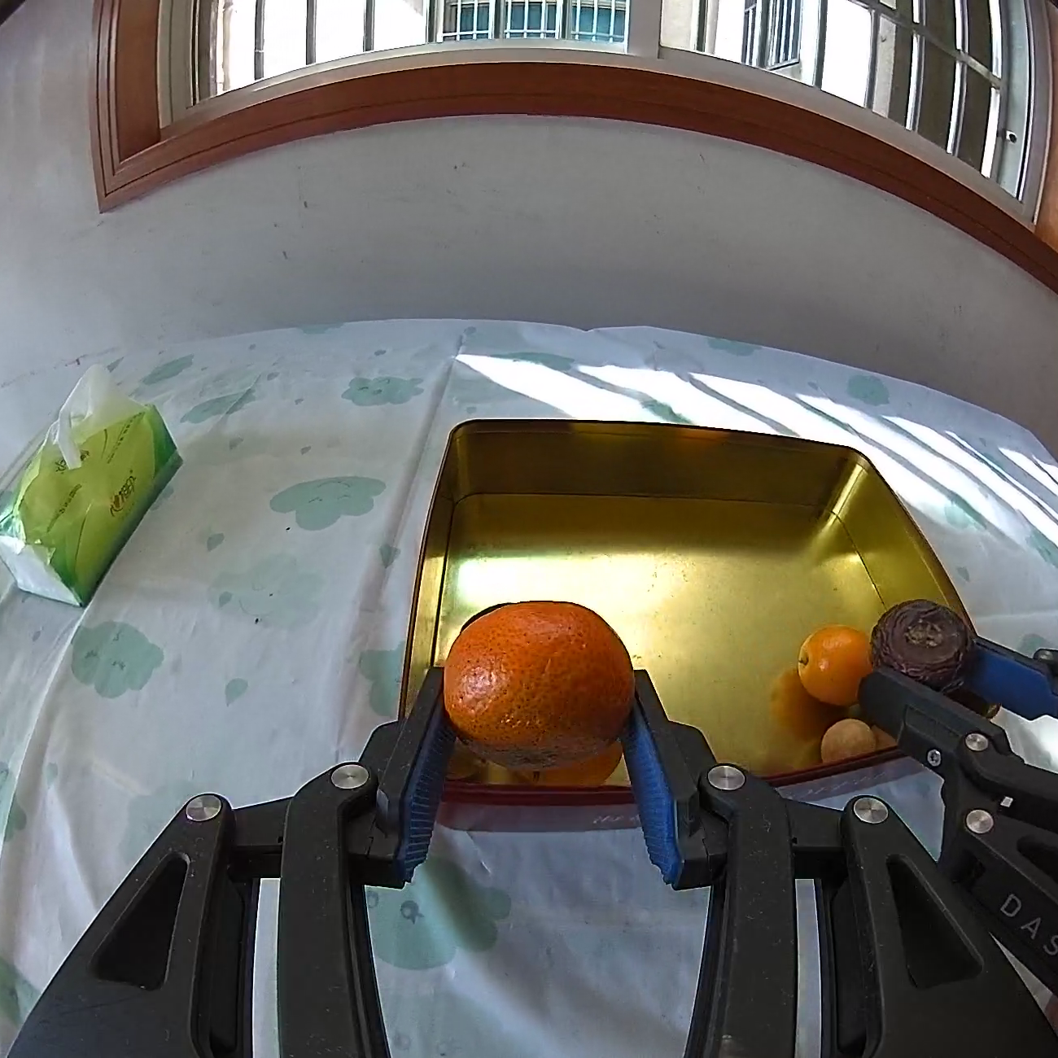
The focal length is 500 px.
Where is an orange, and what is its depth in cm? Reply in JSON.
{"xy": [535, 677], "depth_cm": 9.2}
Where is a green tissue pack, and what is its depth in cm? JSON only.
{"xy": [119, 449], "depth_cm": 22.7}
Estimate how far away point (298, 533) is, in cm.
25.0
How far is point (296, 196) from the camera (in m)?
0.446
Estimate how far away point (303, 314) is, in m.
0.562
